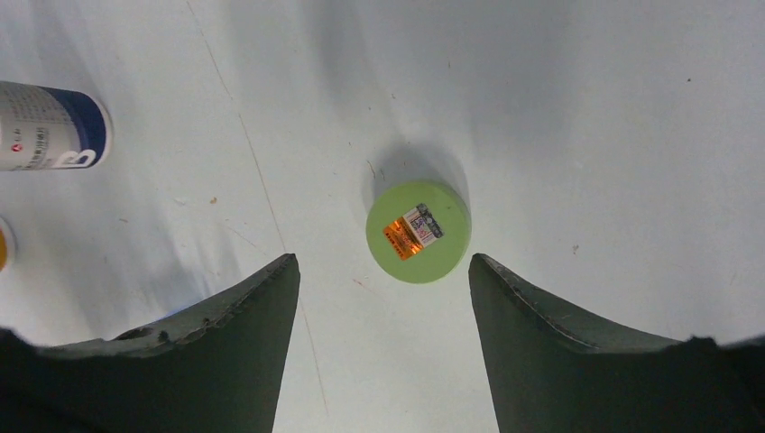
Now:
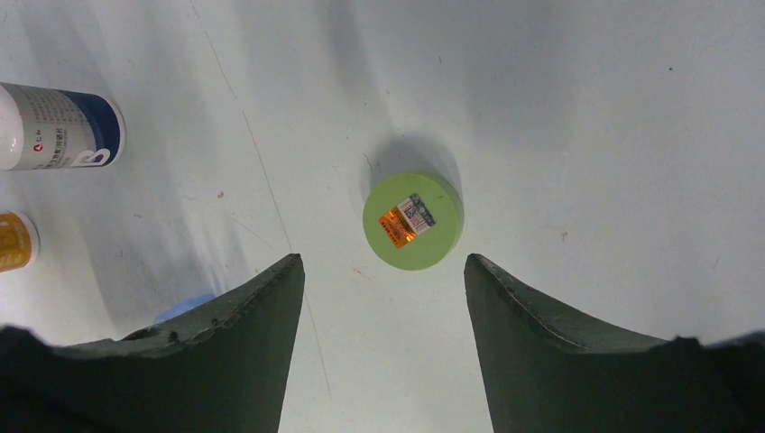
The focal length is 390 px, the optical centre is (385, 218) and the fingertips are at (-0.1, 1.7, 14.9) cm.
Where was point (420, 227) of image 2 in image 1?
[427, 239]
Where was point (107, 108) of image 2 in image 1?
[93, 107]
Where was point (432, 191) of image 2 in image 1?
[440, 201]
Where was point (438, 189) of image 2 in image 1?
[447, 200]
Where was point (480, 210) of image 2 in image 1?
[487, 220]
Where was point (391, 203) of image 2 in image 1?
[397, 213]
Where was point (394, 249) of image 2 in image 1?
[399, 261]
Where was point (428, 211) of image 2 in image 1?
[436, 222]
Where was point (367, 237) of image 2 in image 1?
[370, 248]
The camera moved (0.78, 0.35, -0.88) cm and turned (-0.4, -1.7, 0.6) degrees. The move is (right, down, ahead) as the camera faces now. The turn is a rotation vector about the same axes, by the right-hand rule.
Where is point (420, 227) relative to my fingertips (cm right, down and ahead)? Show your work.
Match in image 1: (427, 239)
Lens distortion: small
With the camera's turn undone = (427, 239) rotated by (0.4, 1.7, -0.6) degrees = (439, 236)
Shift in x = 439 - 420 = 19 px
Pixels from centre = 439 - 385 = 54 px
Depth = (focal length · move right - pixels from centre · move ahead) / shift = (390 · 0.78 - 54 · (-0.88)) / 19 = (304.2 - (-47.52)) / 19 = 351.72 / 19 = 18.5 cm
Right of the camera = (x - centre x) · depth / focal length = (420 - 385) · 18.5 / 390 = 1.7 cm
Down from the camera = (y - centre y) · depth / focal length = (227 - 218) · 18.5 / 390 = 0.4 cm
From the fingertips = (right, down, depth) - fingertips = (1.7, 0.4, 18.5) - (-0.1, 1.7, 14.9) = (1.8, -1.3, 3.6) cm
If I closed now, would that point be between the fingertips? no
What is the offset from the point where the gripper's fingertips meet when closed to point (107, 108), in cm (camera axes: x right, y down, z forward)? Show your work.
Match in image 1: (93, 107)
Lens distortion: small
With the camera's turn undone = (93, 107) rotated by (0.4, 1.7, -0.6) degrees = (109, 109)
Shift in x = 109 - 107 = 2 px, too small to triangulate
Depth by eye ≈ 26.1 cm
Right of the camera ≈ -18.9 cm
Down from the camera ≈ -7.4 cm
From the fingertips = (right, down, depth) - fingertips = (-18.9, -7.4, 26.1) - (-0.1, 1.7, 14.9) = (-18.8, -9.1, 11.2) cm
If I closed now, would that point be between the fingertips? no
